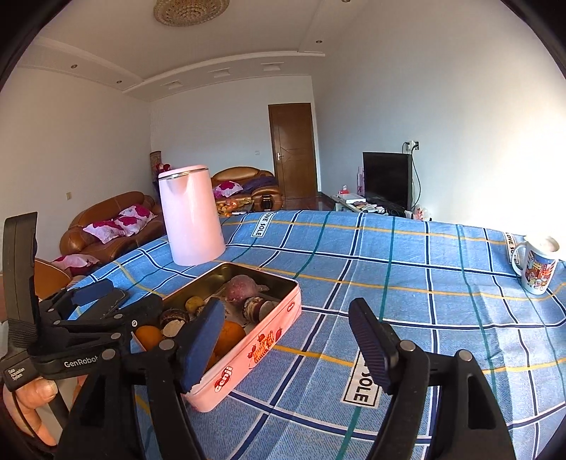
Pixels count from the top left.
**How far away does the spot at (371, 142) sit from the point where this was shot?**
I'd estimate 209.5 centimetres.

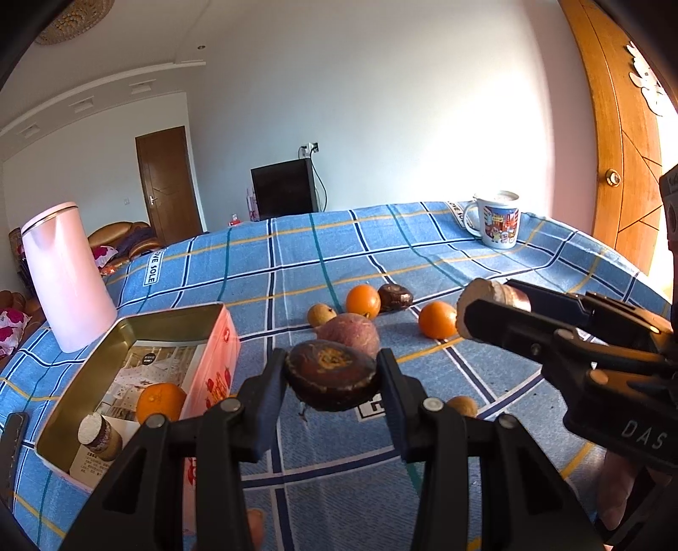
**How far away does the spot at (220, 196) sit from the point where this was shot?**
I'd estimate 317.4 centimetres.

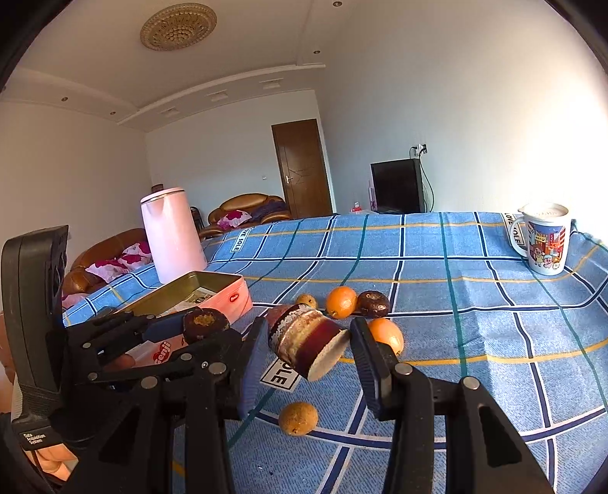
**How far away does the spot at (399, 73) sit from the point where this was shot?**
I'd estimate 143.5 centimetres.

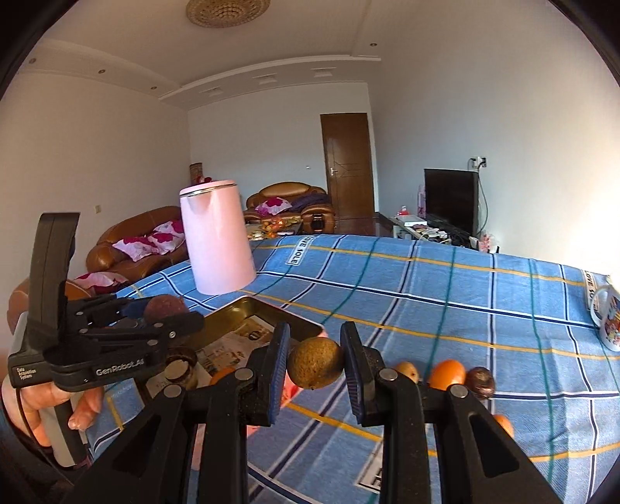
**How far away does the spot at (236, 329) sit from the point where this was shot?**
I'd estimate 32.6 centimetres.

